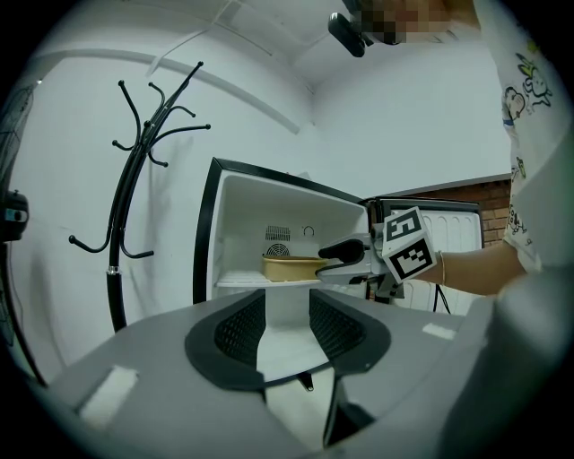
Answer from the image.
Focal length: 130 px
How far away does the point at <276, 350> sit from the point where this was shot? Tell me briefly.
Around 0.287 meters.
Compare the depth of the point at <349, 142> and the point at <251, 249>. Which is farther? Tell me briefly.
The more distant is the point at <349, 142>.
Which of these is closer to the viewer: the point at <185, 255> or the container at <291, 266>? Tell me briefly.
Closer: the container at <291, 266>
